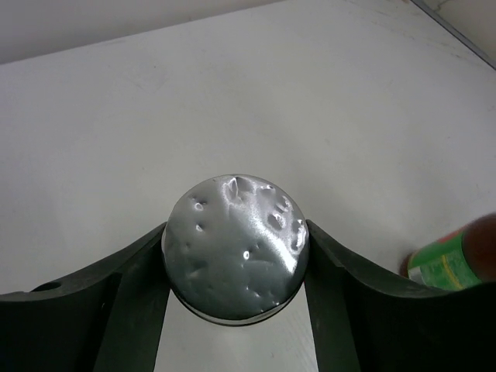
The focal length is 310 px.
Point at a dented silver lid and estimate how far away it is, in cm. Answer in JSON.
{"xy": [235, 239], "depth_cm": 11.3}
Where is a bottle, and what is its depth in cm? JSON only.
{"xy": [459, 261], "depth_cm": 20.0}
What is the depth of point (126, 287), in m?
0.088
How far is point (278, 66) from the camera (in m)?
0.386
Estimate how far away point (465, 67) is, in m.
0.419
